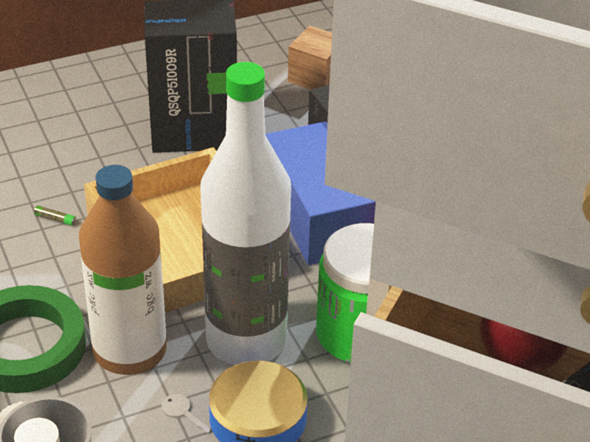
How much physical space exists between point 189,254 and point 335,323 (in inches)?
7.86

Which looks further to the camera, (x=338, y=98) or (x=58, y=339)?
(x=58, y=339)

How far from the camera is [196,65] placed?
4.383 ft

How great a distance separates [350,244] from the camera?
3.781 ft

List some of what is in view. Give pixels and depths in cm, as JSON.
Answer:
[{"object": "box", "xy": [189, 71], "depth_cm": 134.1}, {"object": "can", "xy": [257, 404], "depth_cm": 110.7}]

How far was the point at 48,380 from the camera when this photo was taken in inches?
45.48

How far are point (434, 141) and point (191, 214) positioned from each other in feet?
2.374

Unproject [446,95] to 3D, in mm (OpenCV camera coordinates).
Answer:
(71, -59, 611)

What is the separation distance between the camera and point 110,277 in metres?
1.090

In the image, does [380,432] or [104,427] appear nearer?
[380,432]

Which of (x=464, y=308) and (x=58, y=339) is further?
(x=58, y=339)

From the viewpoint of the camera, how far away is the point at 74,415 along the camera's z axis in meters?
1.042

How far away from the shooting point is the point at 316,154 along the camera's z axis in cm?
130.9

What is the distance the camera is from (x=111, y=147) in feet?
4.640

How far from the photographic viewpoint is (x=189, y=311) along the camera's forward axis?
1.234m

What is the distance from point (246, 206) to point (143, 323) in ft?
0.522

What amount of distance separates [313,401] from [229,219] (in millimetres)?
199

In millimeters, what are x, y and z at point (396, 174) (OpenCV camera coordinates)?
(51, -24, 655)
